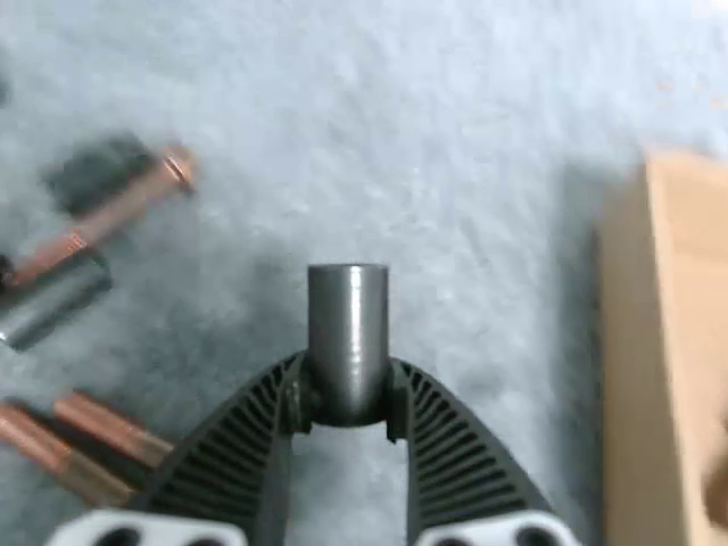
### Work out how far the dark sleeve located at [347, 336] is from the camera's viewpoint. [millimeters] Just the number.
110

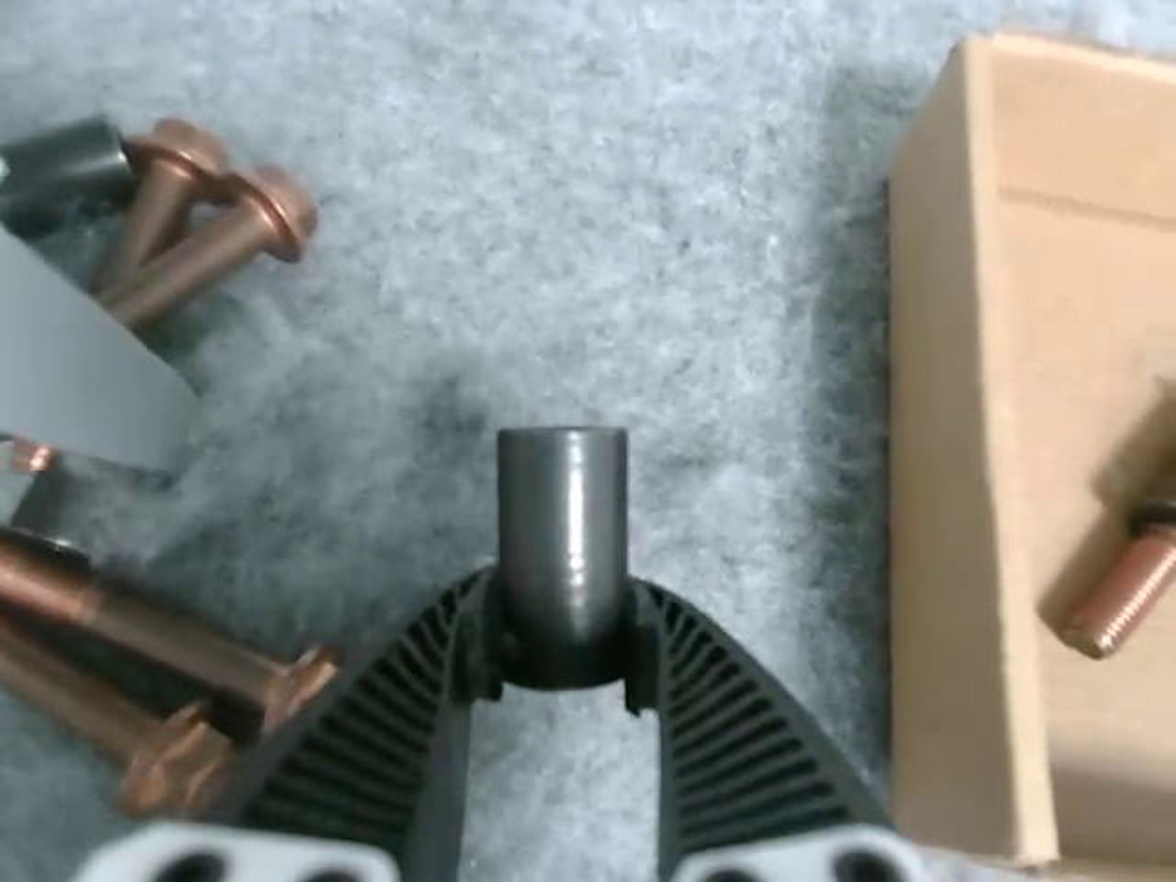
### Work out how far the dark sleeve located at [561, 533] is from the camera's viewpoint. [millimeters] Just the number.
116

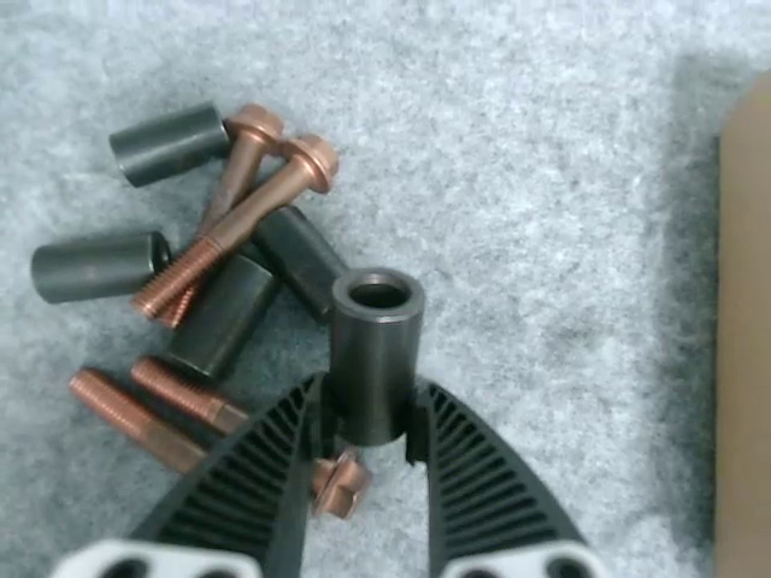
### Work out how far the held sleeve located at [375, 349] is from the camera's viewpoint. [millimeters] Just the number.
107

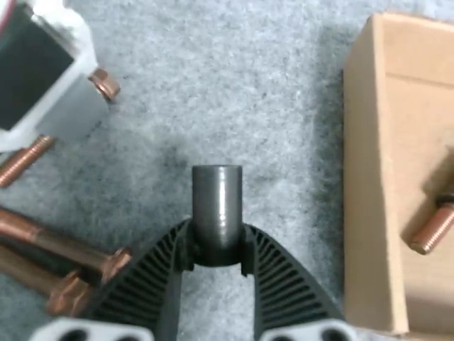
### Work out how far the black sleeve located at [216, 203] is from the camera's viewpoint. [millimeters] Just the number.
113

